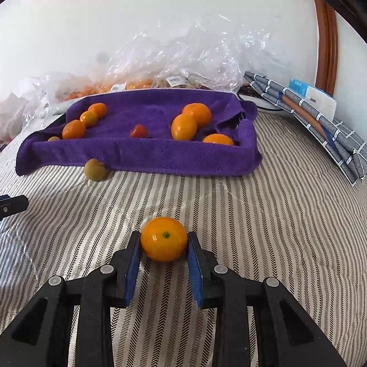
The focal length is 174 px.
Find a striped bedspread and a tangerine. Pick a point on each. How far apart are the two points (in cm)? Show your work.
Striped bedspread: pixel (273, 226), depth ≈ 13.1 cm
Tangerine: pixel (164, 238), depth ≈ 10.2 cm
Difference across the image ≈ 9.8 cm
Depth difference = 13.1 - 10.2 = 2.9 cm
Distance = √(difference across the image² + depth difference²) = √(9.8² + 2.9²) = 10.2 cm
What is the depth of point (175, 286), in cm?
10.8
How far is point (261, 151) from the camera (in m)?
0.20
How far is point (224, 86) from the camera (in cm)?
29.0
